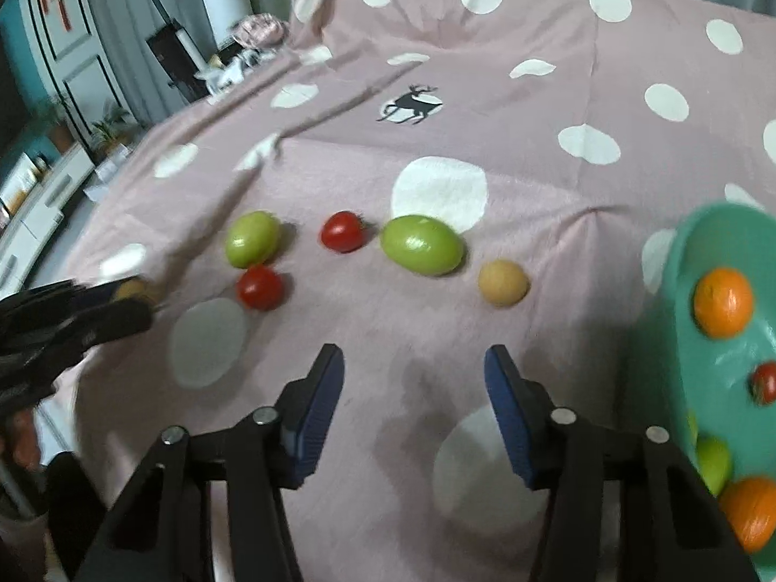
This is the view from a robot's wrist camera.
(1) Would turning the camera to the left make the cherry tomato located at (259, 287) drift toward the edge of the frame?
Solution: No.
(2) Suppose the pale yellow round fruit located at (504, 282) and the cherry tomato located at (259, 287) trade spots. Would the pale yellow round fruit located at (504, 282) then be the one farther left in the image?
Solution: Yes.
